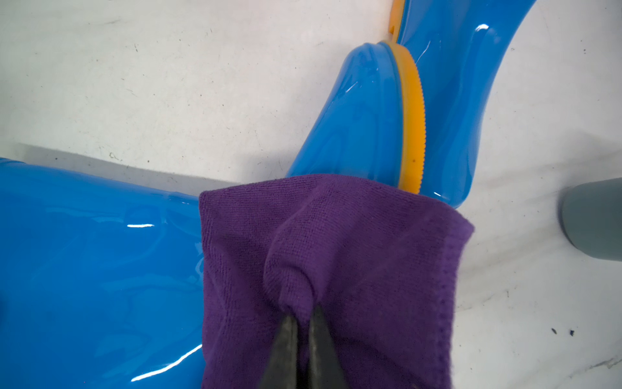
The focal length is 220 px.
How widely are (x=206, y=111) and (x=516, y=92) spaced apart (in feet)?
1.117

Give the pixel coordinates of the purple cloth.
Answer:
(336, 253)

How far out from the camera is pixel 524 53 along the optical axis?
0.264 metres

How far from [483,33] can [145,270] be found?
0.262 m

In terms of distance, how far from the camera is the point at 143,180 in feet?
0.552

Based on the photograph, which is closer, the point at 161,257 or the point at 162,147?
the point at 161,257

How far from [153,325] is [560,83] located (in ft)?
1.572

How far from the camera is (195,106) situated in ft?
0.609

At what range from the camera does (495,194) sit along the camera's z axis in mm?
226

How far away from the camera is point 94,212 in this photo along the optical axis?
5.73 inches

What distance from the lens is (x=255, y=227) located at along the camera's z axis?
115mm

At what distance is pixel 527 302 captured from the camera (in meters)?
0.213

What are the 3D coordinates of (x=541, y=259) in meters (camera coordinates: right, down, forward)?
(0.245, 0.063, 0.224)

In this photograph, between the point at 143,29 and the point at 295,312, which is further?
the point at 143,29

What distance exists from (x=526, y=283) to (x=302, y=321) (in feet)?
0.860

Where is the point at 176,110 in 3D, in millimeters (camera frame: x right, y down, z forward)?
(-107, -65, 182)

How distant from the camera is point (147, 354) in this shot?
5.61 inches

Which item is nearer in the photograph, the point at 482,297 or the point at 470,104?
the point at 470,104
